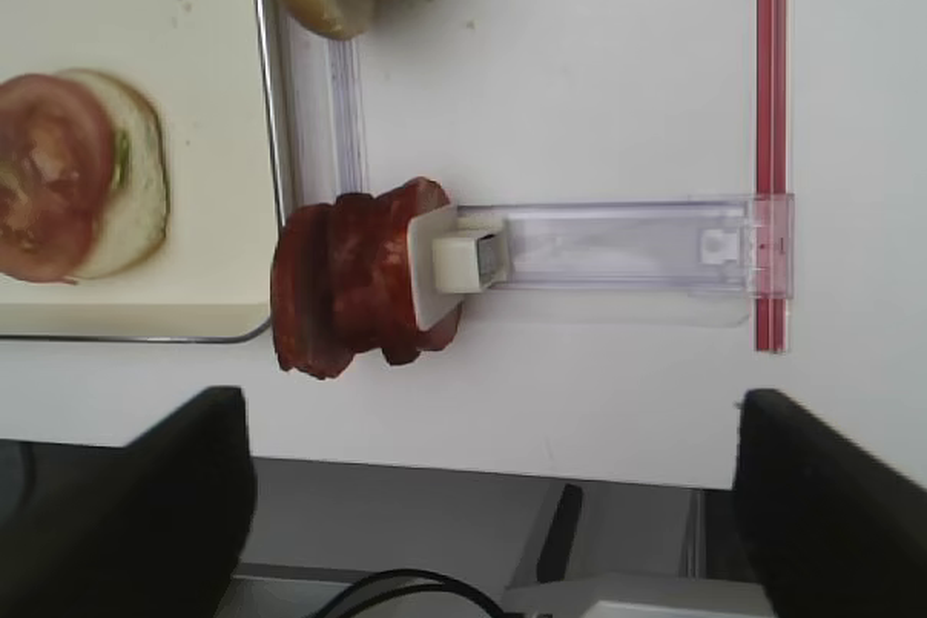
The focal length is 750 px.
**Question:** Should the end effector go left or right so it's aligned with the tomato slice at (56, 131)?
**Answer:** left

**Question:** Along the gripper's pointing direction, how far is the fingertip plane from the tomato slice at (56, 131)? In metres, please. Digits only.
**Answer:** 0.204

